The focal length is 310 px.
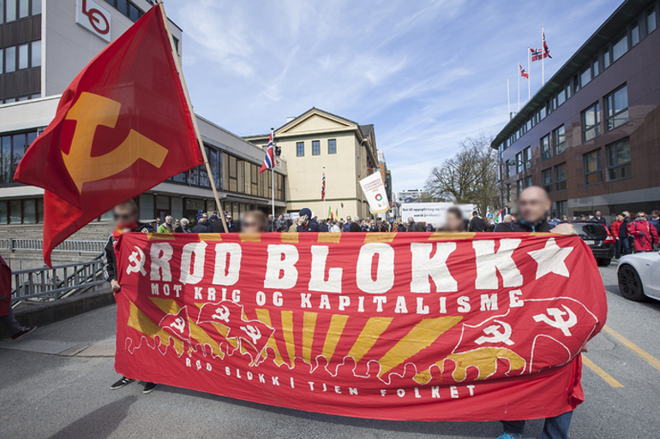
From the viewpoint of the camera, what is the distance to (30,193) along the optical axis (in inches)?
642

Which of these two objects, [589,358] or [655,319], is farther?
[655,319]

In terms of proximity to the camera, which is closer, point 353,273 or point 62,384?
point 353,273

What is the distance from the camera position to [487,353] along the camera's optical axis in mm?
2449

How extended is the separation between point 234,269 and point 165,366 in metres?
1.26

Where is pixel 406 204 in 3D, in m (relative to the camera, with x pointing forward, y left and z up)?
(13.86, -3.42, 0.69)

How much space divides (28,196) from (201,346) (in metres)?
20.9

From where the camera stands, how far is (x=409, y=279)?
105 inches

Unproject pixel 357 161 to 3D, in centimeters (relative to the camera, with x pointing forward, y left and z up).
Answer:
(3712, -323, 697)

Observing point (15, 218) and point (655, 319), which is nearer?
point (655, 319)

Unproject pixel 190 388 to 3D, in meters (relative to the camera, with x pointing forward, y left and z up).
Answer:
(3.04, 1.36, -1.65)

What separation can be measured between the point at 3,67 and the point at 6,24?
8.49ft

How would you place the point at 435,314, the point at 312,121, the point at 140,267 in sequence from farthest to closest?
the point at 312,121 > the point at 140,267 > the point at 435,314

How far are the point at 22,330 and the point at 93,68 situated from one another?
429 centimetres

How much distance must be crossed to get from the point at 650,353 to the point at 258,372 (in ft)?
15.9

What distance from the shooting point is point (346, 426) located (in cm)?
270

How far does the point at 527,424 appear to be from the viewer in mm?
2691

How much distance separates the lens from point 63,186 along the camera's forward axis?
275 centimetres

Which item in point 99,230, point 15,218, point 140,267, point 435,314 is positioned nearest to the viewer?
point 435,314

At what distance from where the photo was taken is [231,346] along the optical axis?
295 cm

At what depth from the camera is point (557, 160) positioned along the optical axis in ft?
14.0

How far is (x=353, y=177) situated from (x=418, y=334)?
1308 inches

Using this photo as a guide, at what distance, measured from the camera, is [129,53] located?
3.39 meters
